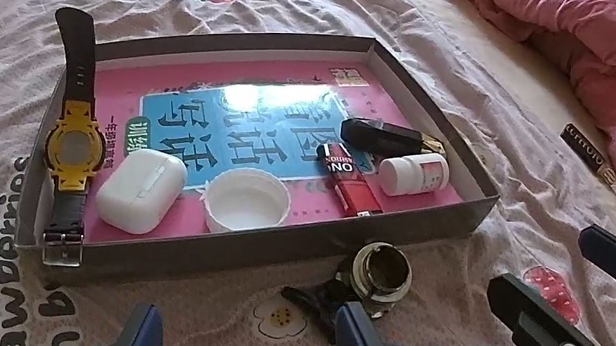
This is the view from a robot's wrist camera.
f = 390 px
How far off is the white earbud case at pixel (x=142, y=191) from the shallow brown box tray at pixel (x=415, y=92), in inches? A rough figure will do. 10 inches
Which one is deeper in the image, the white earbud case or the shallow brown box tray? the shallow brown box tray
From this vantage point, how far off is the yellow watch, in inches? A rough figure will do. 9 inches
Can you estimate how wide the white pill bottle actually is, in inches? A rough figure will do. 1 inch
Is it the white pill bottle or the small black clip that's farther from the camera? the white pill bottle
